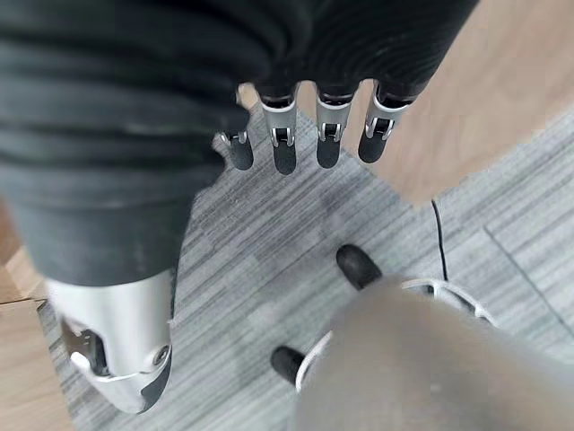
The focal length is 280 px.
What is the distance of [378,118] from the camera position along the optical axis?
5.32 inches

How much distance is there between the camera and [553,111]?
188mm

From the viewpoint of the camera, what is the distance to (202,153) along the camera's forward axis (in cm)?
6.1

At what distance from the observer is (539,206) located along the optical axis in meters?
0.498

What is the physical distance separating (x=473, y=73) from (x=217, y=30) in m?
0.240

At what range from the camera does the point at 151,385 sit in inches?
3.59

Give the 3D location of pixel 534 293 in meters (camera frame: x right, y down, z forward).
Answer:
(0.463, 0.114, 0.495)

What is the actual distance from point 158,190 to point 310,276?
0.545 meters

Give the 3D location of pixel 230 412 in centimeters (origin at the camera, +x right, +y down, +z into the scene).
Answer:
(-9.3, 39.9, 61.3)

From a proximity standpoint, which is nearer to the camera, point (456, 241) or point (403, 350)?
point (403, 350)

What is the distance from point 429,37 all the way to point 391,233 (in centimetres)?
52.4

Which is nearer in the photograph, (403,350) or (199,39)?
(199,39)

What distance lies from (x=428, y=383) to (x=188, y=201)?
156 mm

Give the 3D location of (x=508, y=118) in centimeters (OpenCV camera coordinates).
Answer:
(18.6, -8.6, 22.1)

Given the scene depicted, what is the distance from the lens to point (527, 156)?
50.6 centimetres

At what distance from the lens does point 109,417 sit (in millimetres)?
673

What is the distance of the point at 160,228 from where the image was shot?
59 millimetres

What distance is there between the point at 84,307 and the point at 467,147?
1.121ft

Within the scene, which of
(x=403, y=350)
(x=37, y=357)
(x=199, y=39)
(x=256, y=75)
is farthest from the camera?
(x=37, y=357)

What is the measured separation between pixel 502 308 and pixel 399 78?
1.943 feet

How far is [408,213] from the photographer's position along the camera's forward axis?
543 millimetres

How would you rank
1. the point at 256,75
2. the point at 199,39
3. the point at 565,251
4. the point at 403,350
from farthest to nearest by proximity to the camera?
the point at 565,251, the point at 403,350, the point at 256,75, the point at 199,39

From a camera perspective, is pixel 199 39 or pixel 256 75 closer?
pixel 199 39
